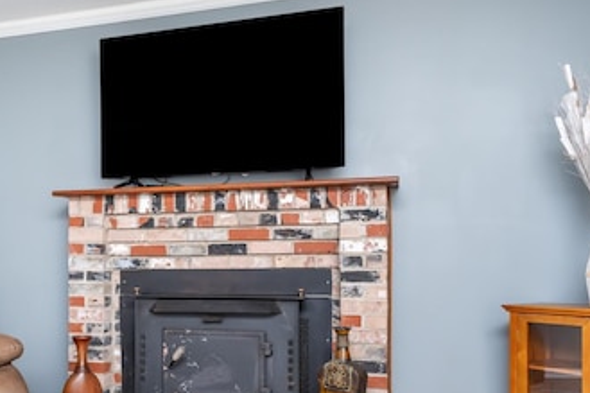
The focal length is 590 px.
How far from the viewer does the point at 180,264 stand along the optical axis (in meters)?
2.95

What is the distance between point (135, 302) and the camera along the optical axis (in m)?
2.89

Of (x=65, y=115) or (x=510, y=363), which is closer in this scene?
(x=510, y=363)

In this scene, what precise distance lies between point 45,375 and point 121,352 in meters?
0.59

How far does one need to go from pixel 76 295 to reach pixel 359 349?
1481 mm

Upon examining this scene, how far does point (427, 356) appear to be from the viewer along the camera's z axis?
9.31ft

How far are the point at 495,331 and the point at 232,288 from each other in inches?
48.8

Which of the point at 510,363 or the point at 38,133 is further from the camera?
the point at 38,133

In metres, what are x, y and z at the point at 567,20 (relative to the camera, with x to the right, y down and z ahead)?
(1.19, -0.76, 2.94)

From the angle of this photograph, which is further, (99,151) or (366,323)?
(99,151)

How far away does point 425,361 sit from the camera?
284cm

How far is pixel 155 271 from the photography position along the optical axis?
2.92m

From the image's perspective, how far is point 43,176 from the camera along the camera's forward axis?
3.30 m

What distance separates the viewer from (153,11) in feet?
10.8

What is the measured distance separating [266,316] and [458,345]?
0.91 meters

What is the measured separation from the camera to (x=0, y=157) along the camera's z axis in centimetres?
335

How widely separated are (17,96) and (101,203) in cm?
97

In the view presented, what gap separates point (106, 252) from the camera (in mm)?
2996

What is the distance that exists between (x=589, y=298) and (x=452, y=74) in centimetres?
117

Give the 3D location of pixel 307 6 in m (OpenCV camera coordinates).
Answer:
(0.04, -0.95, 3.16)

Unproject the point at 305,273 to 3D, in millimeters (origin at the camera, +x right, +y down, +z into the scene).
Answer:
(44, 373, 2806)
